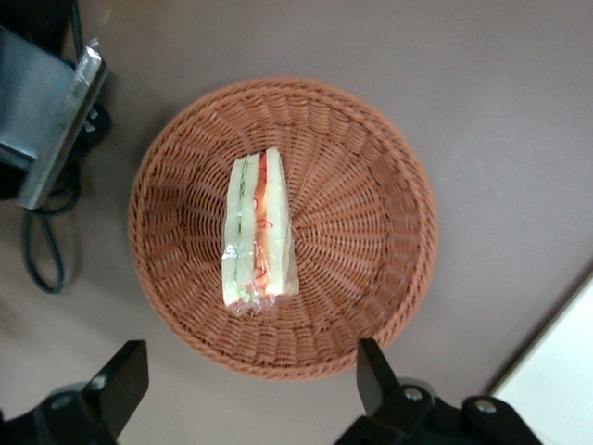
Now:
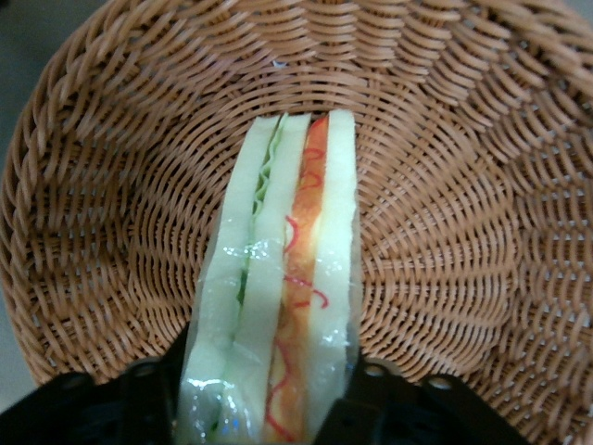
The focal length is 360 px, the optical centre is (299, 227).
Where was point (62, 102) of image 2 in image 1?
[151, 172]
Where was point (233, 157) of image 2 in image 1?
[228, 180]
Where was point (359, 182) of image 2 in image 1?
[290, 178]
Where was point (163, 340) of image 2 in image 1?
[213, 287]
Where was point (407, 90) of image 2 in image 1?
[303, 130]
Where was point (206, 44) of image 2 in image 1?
[206, 133]
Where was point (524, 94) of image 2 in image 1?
[345, 124]
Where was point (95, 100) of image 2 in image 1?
[163, 168]
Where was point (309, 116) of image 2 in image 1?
[259, 153]
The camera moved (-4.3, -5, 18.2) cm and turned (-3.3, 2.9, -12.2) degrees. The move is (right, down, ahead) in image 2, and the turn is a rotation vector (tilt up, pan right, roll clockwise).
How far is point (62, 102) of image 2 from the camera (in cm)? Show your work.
Same point in image 1: (151, 172)
Lens distortion: small
With the camera's turn undone = (151, 172) rotated by (3.3, -2.9, 12.2) degrees = (145, 116)
Parallax in x = 145 - 62 = 83 px
Pixels from centre = 145 - 299 = -154 px
Depth = (focal length * move right - pixels from centre * move ahead) / parallax = (360 * (-4.3) - (-154) * 18.2) / 83 = (-1548 - (-2802.8)) / 83 = 1254.8 / 83 = 15.1 cm
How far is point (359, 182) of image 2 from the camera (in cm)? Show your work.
Same point in image 1: (290, 178)
Lens distortion: small
With the camera's turn undone = (290, 178) rotated by (3.3, -2.9, 12.2) degrees = (285, 154)
Parallax in x = 285 - 359 = -74 px
Pixels from centre = 285 - 299 = -14 px
Depth = (focal length * move right - pixels from centre * move ahead) / parallax = (360 * (-4.3) - (-14) * 18.2) / (-74) = (-1548 - (-254.8)) / (-74) = -1293.2 / (-74) = 17.5 cm
